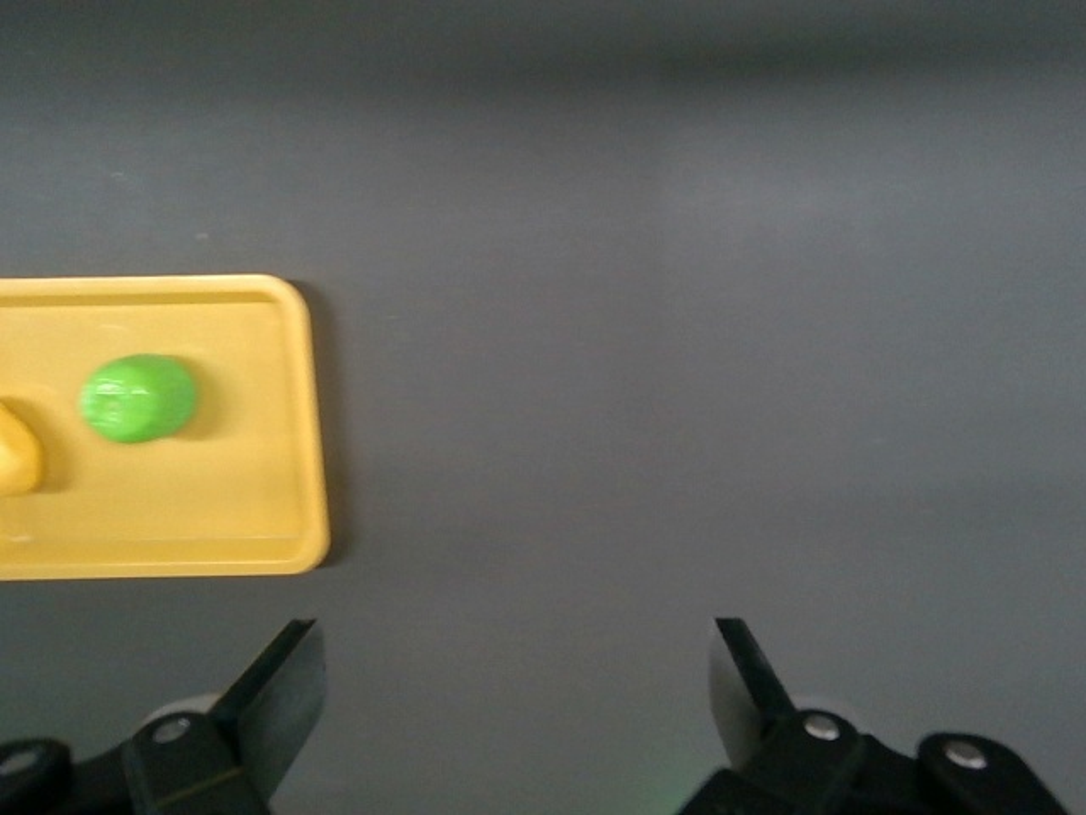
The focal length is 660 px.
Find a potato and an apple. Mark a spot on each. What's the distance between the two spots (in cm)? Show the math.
Potato: at (14, 450), depth ≈ 55.1 cm
Apple: at (139, 398), depth ≈ 51.4 cm
Offset across the image ≈ 13.8 cm
Depth offset = 55.1 − 51.4 = 3.7 cm
Distance = √(offset across the image² + depth offset²) = √(13.8² + 3.7²) = 14.3 cm
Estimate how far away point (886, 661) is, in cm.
64.9
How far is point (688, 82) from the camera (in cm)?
53.8
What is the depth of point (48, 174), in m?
0.54
